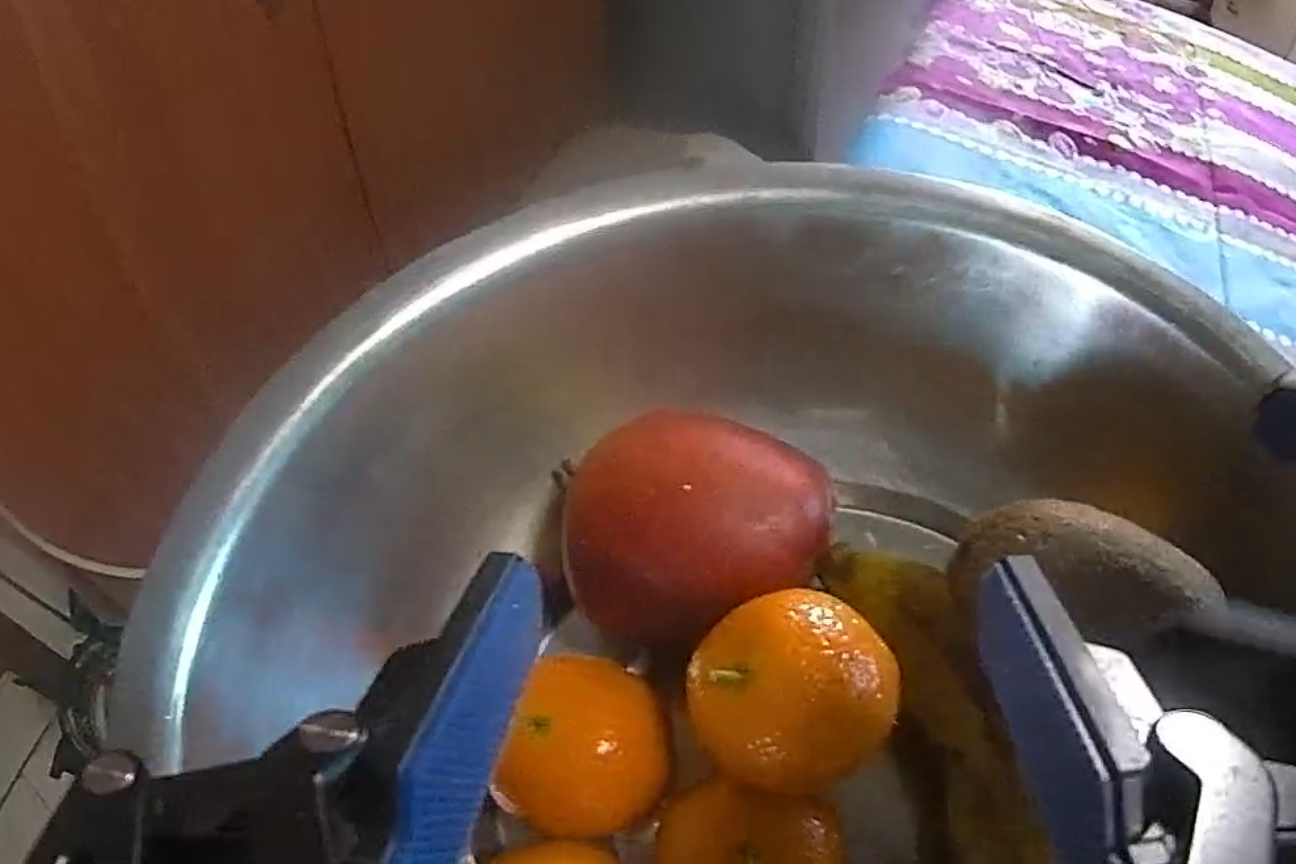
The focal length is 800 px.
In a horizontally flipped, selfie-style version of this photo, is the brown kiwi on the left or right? Left.
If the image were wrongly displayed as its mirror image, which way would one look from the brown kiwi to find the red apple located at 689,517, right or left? Right.
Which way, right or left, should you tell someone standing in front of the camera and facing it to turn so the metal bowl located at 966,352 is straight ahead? Left.
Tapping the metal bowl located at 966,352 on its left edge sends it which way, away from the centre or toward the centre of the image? Away from the centre.
